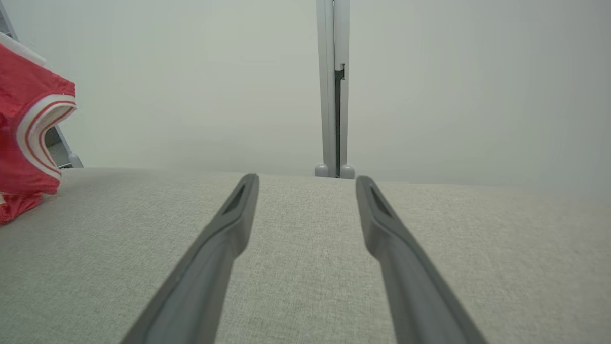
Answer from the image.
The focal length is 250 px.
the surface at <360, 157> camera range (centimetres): 66
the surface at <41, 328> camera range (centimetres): 19
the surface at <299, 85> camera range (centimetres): 60
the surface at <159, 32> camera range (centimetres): 63
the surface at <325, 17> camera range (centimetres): 52
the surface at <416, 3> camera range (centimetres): 47
